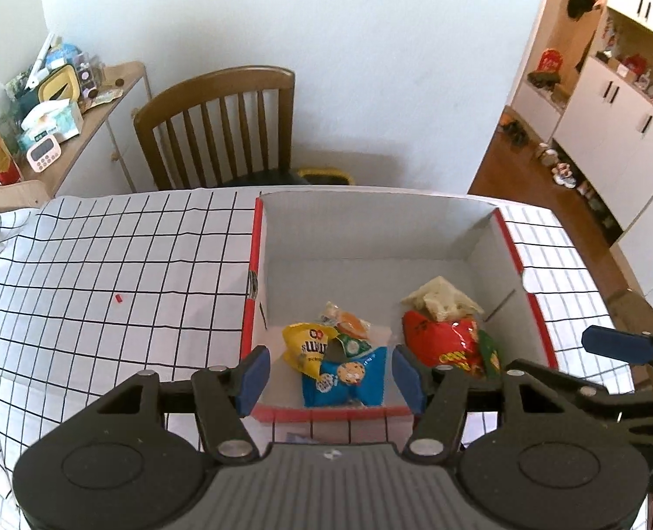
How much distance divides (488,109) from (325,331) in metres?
1.153

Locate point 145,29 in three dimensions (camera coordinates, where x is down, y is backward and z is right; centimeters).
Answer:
(-71.8, -67.8, -55.1)

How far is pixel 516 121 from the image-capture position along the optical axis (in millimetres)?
2188

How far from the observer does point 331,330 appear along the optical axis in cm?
31.9

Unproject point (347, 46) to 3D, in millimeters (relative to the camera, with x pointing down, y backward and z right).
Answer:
(-672, -837, 61)

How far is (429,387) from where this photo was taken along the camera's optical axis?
0.091m

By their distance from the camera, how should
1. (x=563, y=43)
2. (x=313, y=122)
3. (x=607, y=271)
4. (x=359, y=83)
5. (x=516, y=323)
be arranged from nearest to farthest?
(x=516, y=323)
(x=359, y=83)
(x=313, y=122)
(x=607, y=271)
(x=563, y=43)

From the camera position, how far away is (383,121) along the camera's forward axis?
3.556ft

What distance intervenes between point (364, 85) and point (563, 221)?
1595 mm

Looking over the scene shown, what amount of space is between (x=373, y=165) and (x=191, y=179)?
700mm

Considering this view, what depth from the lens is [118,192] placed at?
727 mm

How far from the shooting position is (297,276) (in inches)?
15.68

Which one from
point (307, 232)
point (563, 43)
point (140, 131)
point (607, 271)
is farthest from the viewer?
point (563, 43)

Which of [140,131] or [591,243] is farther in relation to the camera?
[591,243]

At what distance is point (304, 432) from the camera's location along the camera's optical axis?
0.961 feet

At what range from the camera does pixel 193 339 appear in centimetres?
34.3

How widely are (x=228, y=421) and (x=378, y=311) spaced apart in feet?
1.055

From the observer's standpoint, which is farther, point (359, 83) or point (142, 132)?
point (359, 83)

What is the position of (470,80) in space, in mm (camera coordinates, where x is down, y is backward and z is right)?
(-654, -932, 500)

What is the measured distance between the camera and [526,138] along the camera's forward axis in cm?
211.4

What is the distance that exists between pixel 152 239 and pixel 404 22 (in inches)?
36.14

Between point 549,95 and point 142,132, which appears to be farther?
point 549,95

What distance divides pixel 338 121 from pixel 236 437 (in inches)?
45.27
